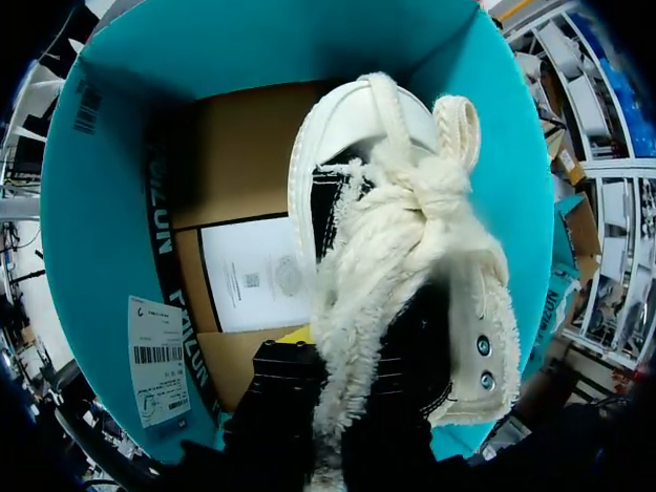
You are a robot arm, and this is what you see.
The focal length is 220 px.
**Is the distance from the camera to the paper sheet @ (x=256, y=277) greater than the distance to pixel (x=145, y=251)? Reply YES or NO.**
YES

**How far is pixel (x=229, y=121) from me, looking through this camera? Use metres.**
about 0.18 m

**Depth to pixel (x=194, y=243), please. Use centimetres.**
about 20 cm

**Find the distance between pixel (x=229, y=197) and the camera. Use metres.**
about 0.19 m

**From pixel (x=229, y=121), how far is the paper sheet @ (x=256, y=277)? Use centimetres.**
about 16 cm

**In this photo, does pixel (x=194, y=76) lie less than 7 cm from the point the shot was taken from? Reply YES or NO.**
NO

